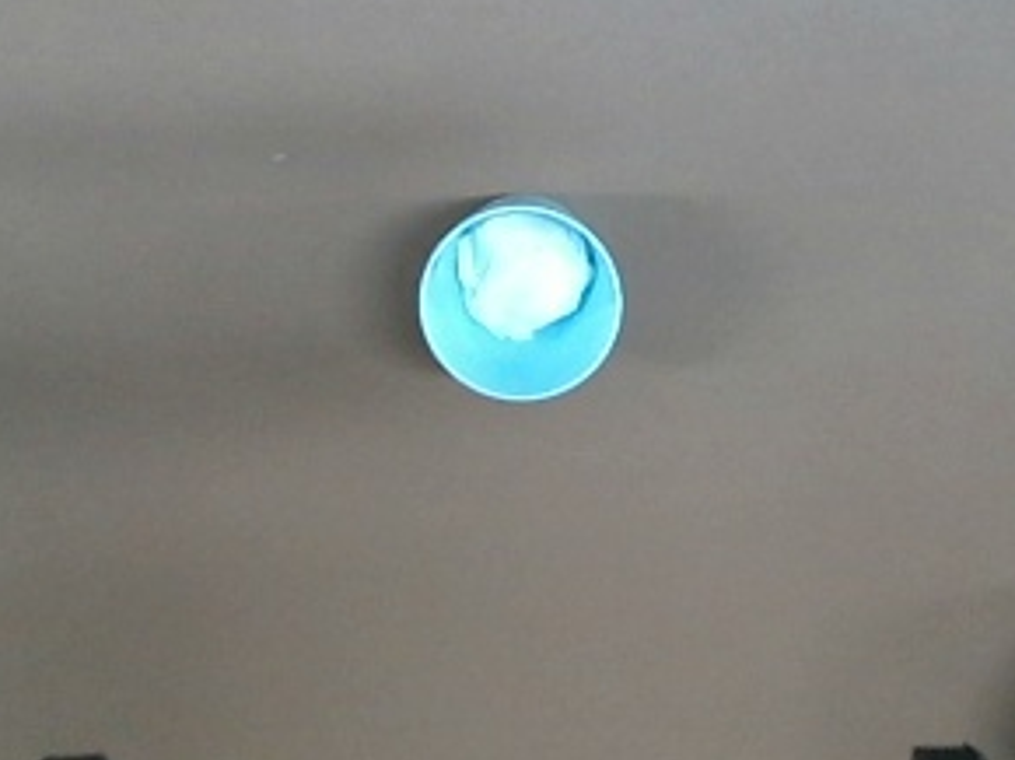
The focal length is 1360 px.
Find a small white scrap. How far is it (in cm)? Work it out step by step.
Position in the image: (523, 267)
Endpoints: (467, 299), (583, 241)
Span in the image = √((583 − 467)² + (299 − 241)²) = 130 px
Physical span ≈ 5.6 cm
Depth = focal length × physical span ÷ span in the image = 1360 × 5.6 ÷ 130 = 58.6 cm
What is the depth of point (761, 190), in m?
0.590
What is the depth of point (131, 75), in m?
0.568
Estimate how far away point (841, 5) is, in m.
0.570
